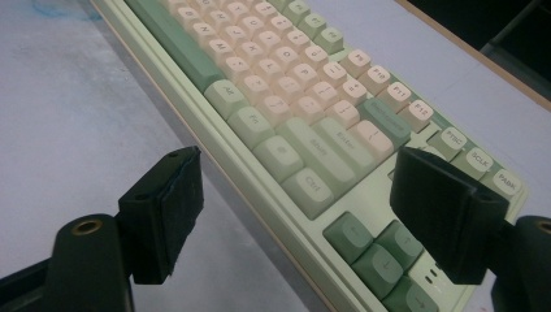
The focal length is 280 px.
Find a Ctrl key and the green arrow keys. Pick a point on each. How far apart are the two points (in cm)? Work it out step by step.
Ctrl key: pixel (312, 189), depth ≈ 13.7 cm
Green arrow keys: pixel (373, 250), depth ≈ 12.8 cm
Gap across the image ≈ 3.8 cm
Depth gap = 13.7 − 12.8 = 0.9 cm
Straight-line distance = √(gap across the image² + depth gap²) = √(3.8² + 0.9²) = 3.9 cm
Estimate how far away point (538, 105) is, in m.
0.334
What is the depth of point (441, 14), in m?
1.452
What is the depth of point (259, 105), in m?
0.163
